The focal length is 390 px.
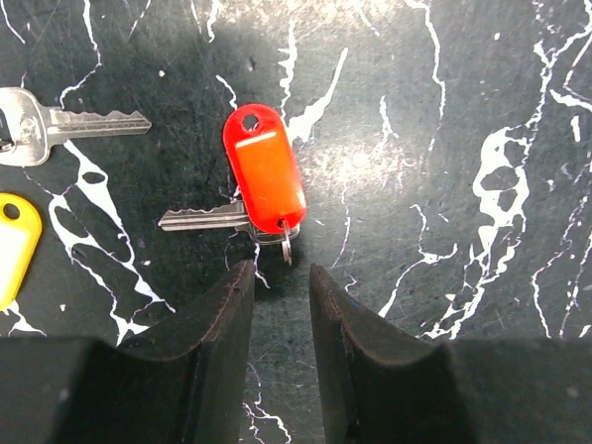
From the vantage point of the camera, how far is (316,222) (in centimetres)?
15.6

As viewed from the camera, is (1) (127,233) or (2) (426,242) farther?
(2) (426,242)

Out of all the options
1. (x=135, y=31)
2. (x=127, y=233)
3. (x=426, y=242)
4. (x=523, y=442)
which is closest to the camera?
(x=523, y=442)

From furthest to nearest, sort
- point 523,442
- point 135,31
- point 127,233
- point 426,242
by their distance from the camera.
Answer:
point 426,242 → point 127,233 → point 135,31 → point 523,442

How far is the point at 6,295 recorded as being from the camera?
14.1 centimetres

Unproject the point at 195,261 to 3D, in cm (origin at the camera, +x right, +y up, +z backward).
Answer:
(-4.0, -1.6, -15.4)

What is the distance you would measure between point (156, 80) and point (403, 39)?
3.35 inches

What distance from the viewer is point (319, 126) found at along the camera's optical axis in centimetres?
14.2

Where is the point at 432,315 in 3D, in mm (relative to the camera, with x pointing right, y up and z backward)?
(65, -45, -186)

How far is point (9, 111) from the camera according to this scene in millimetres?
121

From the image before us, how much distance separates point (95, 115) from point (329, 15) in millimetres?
84

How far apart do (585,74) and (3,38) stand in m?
0.204

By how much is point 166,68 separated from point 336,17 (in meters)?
0.059

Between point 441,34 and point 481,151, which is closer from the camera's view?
point 441,34

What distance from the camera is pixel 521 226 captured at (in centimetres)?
17.4

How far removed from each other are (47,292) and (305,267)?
0.103 meters

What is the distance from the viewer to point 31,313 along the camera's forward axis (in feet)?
0.494

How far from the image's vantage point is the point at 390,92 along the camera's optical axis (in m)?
0.141

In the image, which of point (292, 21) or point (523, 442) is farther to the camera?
point (292, 21)

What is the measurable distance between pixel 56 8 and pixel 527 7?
6.13 inches

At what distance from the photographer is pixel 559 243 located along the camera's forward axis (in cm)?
18.2

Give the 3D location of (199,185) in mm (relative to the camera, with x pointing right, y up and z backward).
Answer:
(-35, 13, -142)

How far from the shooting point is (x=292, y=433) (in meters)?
0.202
